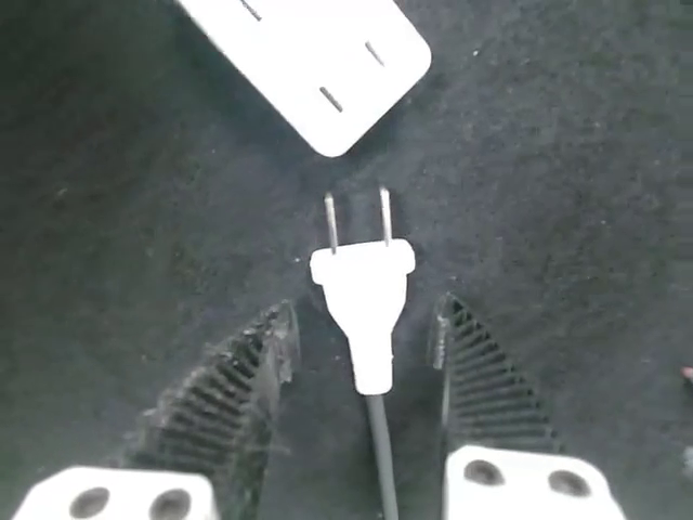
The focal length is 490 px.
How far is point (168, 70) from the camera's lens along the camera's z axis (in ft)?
0.371

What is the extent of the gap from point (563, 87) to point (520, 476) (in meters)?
0.094

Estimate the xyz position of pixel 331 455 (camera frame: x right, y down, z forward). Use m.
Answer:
(-0.003, 0.058, 0.141)

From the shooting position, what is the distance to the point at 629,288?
139 millimetres

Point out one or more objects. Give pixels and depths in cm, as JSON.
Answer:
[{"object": "plug", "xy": [364, 294], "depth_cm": 12.0}, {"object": "outlet block", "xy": [313, 64], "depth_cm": 9.8}]

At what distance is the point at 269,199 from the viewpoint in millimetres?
122

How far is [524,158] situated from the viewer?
12.6 centimetres

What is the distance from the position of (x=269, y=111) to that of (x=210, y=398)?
0.217 feet

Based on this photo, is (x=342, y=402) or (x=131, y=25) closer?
(x=131, y=25)

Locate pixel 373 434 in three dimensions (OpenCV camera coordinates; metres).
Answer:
(0.009, 0.051, 0.139)

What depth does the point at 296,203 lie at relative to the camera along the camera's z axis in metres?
0.123

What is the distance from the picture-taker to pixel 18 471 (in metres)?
0.132

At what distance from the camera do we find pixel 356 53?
0.099 m

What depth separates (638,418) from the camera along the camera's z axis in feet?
0.492

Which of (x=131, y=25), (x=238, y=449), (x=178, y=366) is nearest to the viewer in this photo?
(x=238, y=449)

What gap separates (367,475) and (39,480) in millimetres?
90

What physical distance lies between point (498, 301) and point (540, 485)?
67 mm

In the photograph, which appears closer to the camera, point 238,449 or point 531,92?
point 238,449
